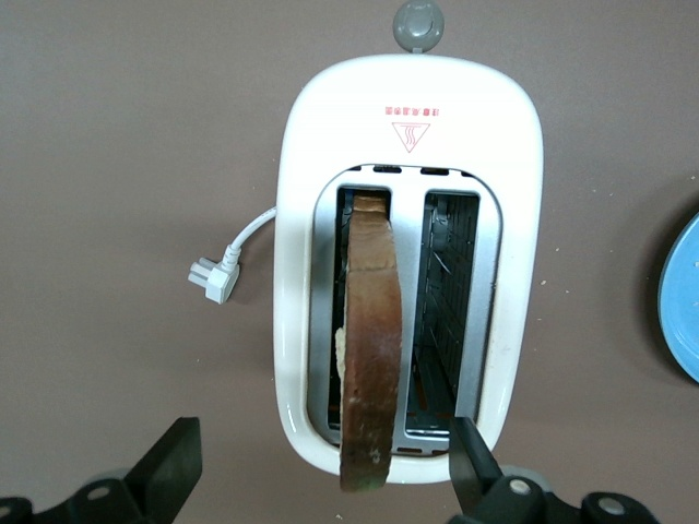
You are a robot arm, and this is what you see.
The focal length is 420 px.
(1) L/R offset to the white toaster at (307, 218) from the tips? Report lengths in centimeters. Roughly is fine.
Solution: 1 left
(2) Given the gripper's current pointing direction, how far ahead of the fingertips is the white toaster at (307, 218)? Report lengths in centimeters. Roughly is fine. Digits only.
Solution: 4
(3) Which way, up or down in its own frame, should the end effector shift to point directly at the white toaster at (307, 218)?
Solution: up
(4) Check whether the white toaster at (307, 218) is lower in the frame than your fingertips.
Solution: no
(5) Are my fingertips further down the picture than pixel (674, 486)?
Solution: no
